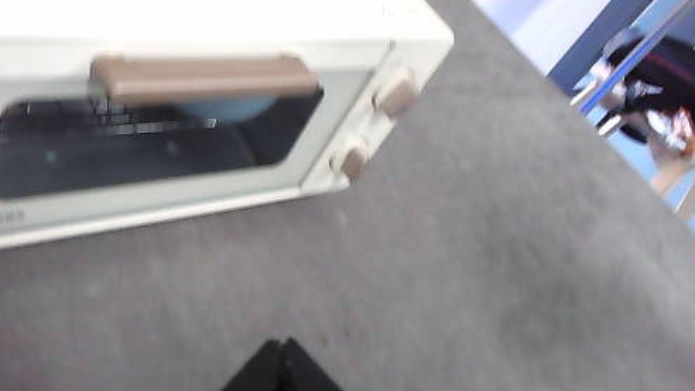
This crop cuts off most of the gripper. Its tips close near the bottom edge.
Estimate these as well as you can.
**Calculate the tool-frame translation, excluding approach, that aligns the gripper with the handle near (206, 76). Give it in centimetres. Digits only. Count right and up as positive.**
-4.2, 2.6

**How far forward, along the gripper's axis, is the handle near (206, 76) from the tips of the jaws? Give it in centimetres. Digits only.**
26.0

